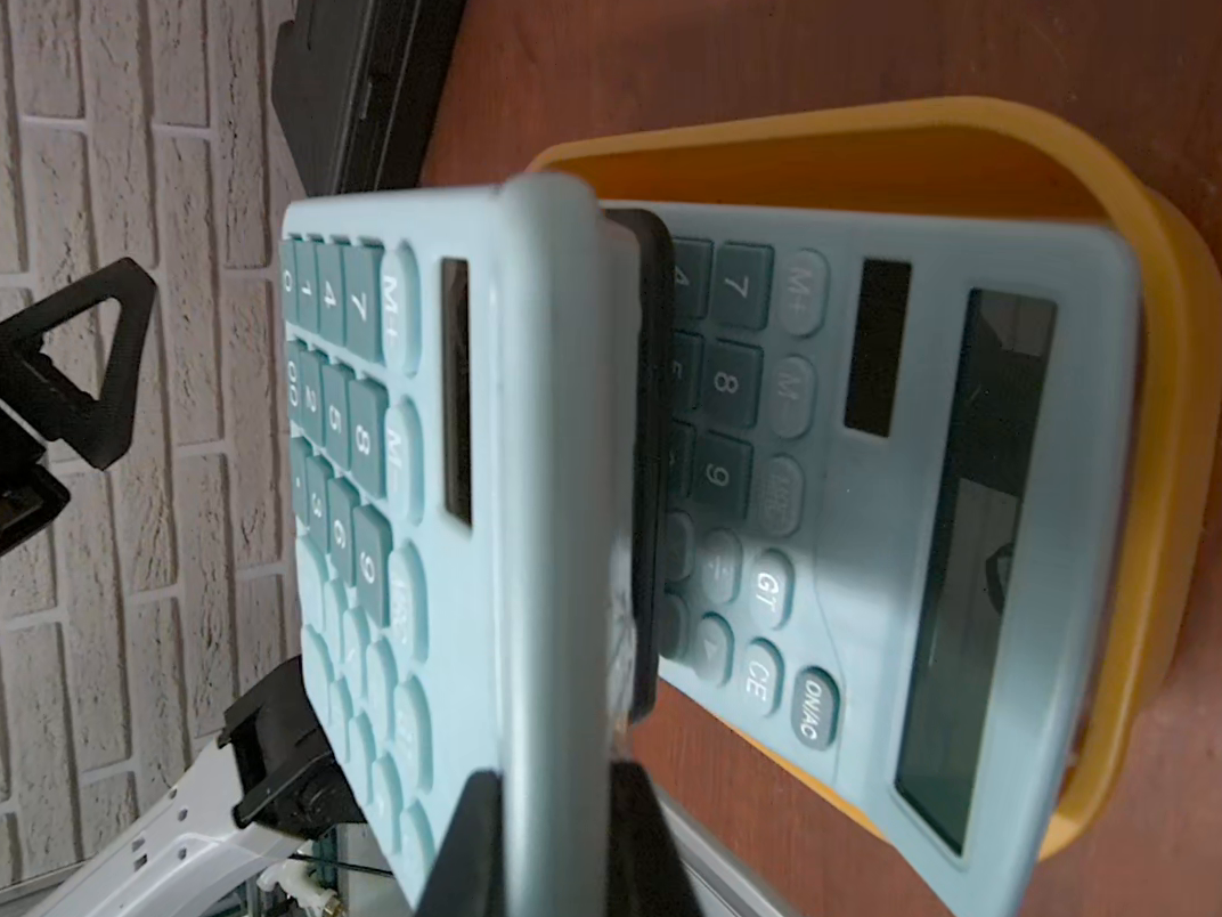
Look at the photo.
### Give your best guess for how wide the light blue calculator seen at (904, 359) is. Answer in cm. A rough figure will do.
about 9 cm

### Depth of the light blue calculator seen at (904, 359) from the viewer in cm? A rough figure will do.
about 15 cm

